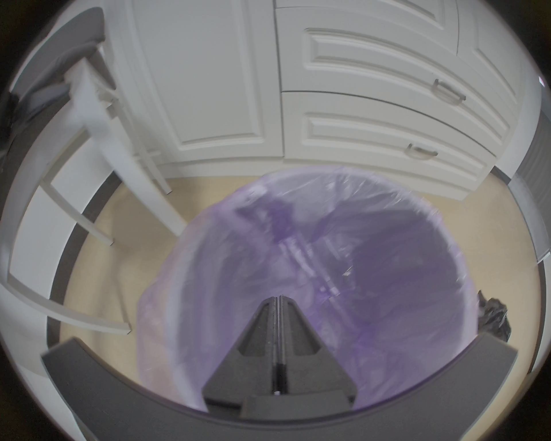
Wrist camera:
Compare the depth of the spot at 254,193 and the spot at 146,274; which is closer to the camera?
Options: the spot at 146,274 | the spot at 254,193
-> the spot at 254,193
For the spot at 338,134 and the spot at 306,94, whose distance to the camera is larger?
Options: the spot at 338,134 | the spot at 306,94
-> the spot at 338,134
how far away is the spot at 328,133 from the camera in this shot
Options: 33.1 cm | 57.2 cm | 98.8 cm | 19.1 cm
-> 33.1 cm
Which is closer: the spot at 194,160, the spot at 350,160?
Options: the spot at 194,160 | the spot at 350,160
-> the spot at 350,160
